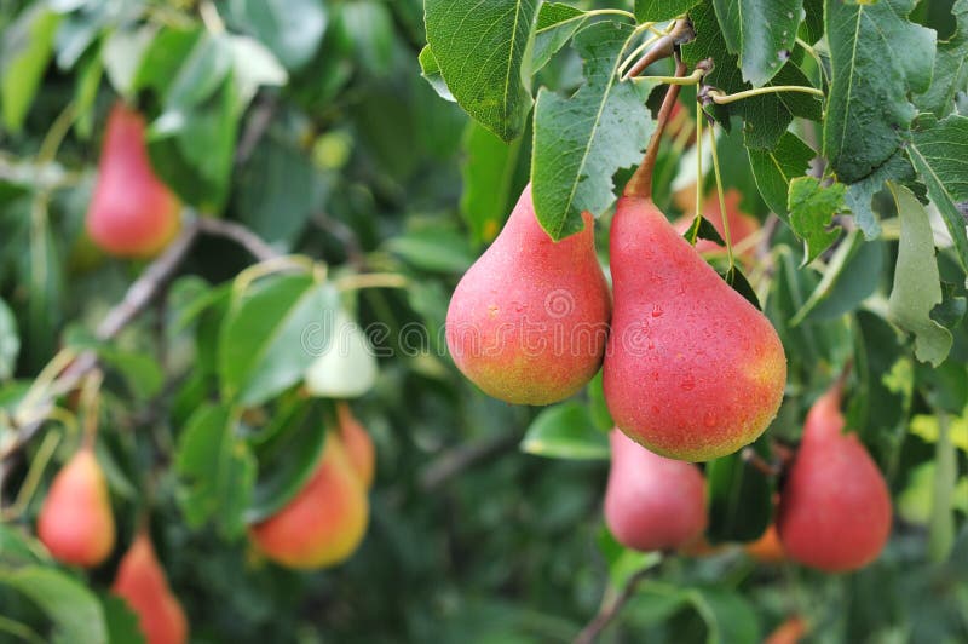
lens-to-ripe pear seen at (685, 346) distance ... 21.6in
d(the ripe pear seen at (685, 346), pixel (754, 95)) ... 3.6in
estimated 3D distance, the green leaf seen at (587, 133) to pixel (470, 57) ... 1.9in
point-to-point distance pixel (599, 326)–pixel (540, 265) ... 1.2in
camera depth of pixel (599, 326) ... 22.6in
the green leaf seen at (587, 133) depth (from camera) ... 21.6in
